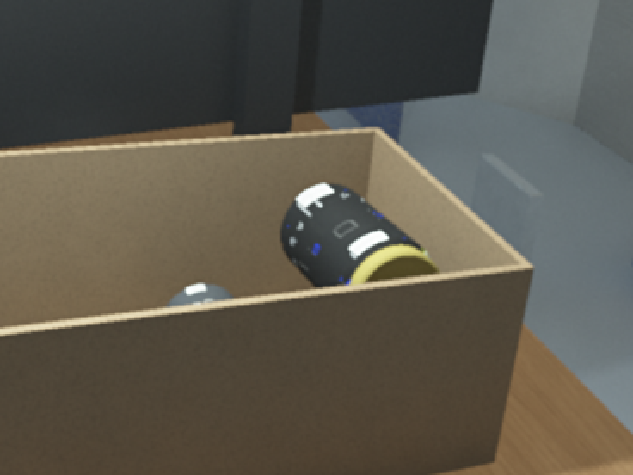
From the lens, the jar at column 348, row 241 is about 31.1 inches away.
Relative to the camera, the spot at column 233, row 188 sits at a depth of 36.8 inches.
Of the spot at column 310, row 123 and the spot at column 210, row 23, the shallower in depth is the spot at column 210, row 23.
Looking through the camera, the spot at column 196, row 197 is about 36.4 inches away.
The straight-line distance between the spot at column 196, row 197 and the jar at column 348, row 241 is 7.3 inches.
